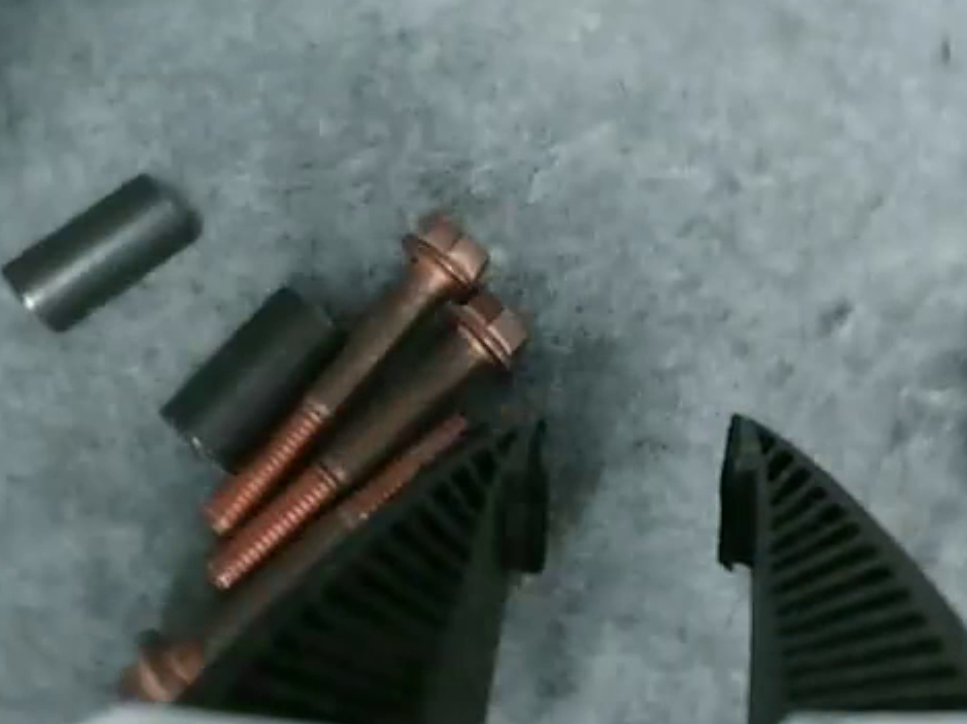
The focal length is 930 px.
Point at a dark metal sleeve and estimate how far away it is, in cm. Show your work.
Location: (85, 262)
Endpoints: (80, 216), (128, 288)
Size in pixels = sqrt((128 - 80)^2 + (288 - 216)^2) = 87 px
Physical size ≈ 1.7 cm
Distance from the camera = focal length * physical size / size in pixels = 930 * 1.7 / 87 = 18.2 cm
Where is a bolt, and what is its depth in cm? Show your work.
Location: (487, 339)
Endpoints: (265, 558), (507, 310)
Size in pixels = sqrt((507 - 265)^2 + (558 - 310)^2) = 347 px
Physical size ≈ 6.3 cm
Distance from the camera = focal length * physical size / size in pixels = 930 * 6.3 / 347 = 16.9 cm
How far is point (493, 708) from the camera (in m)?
0.164
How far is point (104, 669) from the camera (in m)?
0.164
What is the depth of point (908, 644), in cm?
8.5
